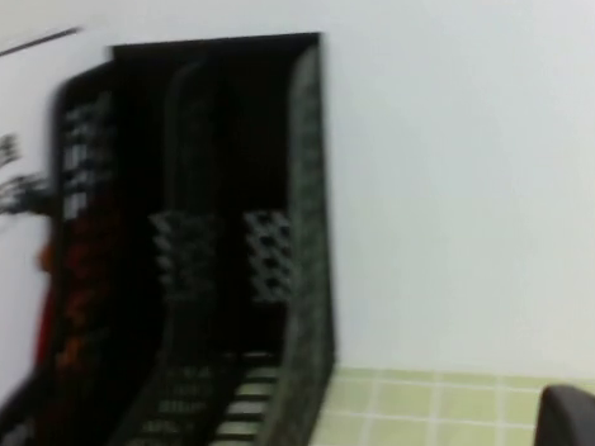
> Let me check the distance from the holder @ (215, 270) to the point at (121, 241).
71 millimetres
> Taking depth into account, what's the distance between the point at (400, 376) and the point at (555, 332)?
119 millimetres
> So how far is the point at (570, 129) from the point at (20, 322)?
374 millimetres
> Need depth of the holder @ (215, 270) from the camera.
559 millimetres
